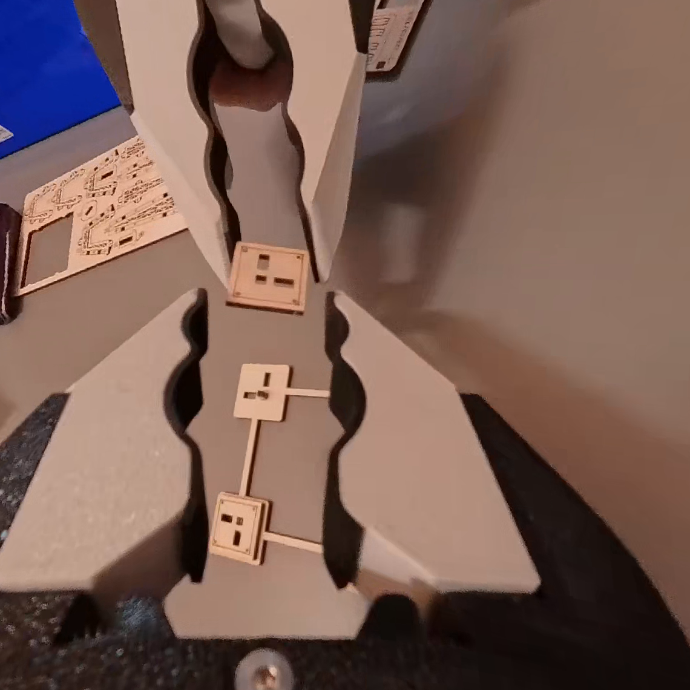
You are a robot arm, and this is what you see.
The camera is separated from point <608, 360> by 7.1 inches.
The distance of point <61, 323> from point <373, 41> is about 9.6 inches.
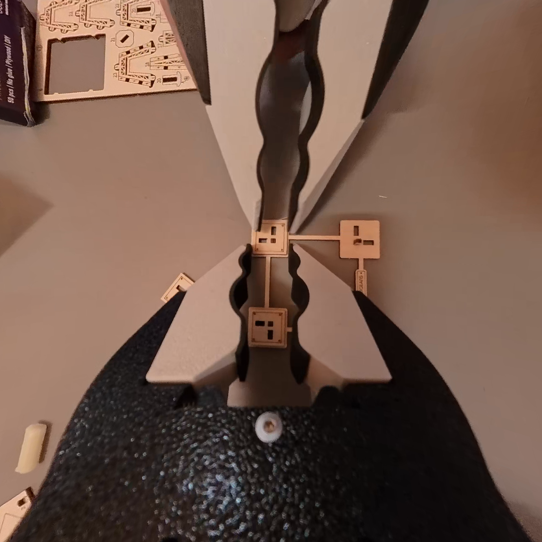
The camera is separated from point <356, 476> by 1.7 inches.
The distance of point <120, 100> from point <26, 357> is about 7.8 inches.
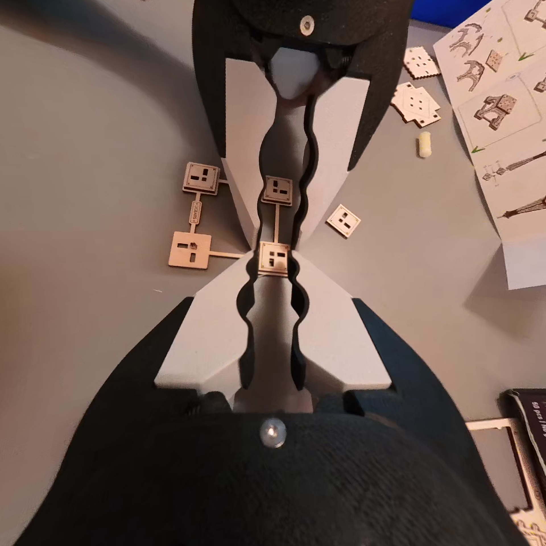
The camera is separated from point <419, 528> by 1.5 inches.
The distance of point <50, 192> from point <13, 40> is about 5.8 inches.
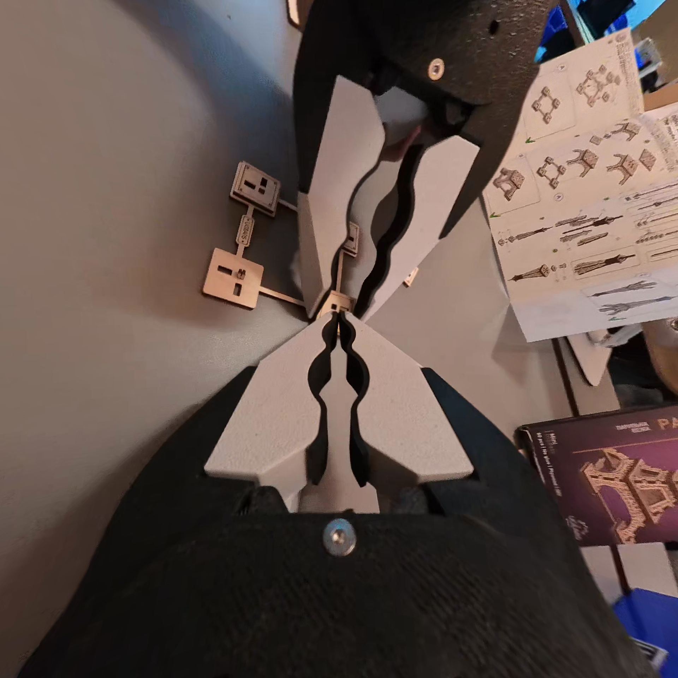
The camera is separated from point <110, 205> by 4.8 inches.
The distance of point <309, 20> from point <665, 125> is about 16.3 inches.
